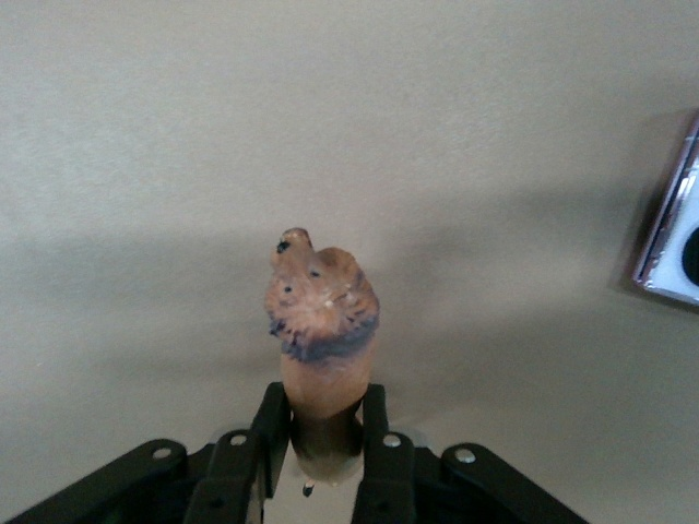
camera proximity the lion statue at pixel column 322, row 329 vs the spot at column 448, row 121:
The lion statue at pixel column 322, row 329.
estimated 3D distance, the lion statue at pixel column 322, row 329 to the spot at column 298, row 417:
4.6 cm.
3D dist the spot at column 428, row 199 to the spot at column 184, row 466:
13.9 cm.
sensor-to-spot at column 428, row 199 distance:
19.0 cm.
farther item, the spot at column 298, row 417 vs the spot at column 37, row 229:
The spot at column 37, row 229.
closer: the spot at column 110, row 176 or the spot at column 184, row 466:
The spot at column 184, row 466.
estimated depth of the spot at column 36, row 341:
19.5 cm.
